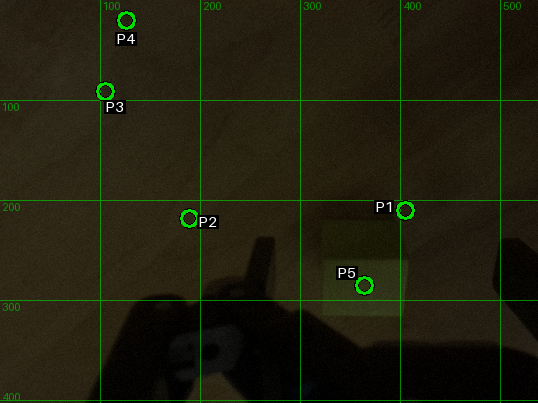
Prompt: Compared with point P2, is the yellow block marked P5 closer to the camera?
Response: Yes

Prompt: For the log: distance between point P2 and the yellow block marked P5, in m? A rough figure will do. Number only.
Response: 0.08

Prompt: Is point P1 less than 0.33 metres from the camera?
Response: Yes

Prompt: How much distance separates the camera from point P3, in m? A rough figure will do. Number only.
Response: 0.17

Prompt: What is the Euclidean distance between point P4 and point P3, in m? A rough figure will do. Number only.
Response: 0.03

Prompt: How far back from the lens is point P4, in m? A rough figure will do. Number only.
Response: 0.16

